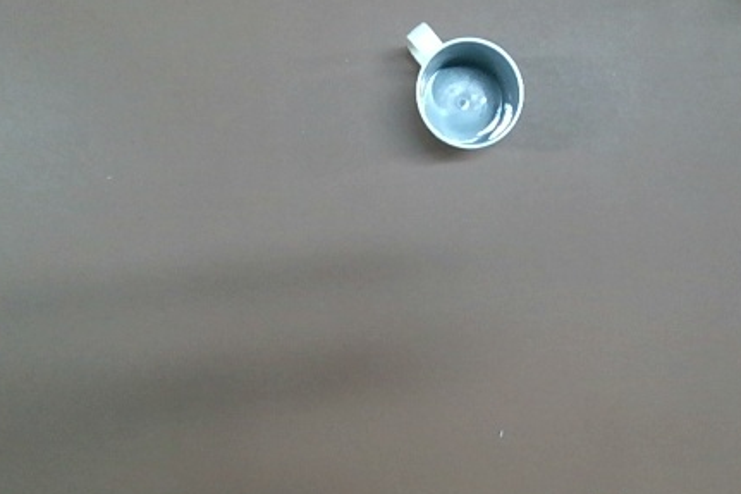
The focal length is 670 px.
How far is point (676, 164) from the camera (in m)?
0.611
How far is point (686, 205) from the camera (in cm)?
61.7
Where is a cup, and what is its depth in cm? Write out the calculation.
Pixel: (466, 83)
Edges: (461, 38), (478, 147)
Apparent span = √((478 - 461)² + (147 - 38)²) = 110 px
Physical span ≈ 9.3 cm
Distance from the camera = focal length · physical span / apparent span = 670 · 9.3 / 110 = 56.6 cm
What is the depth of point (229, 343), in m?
0.629
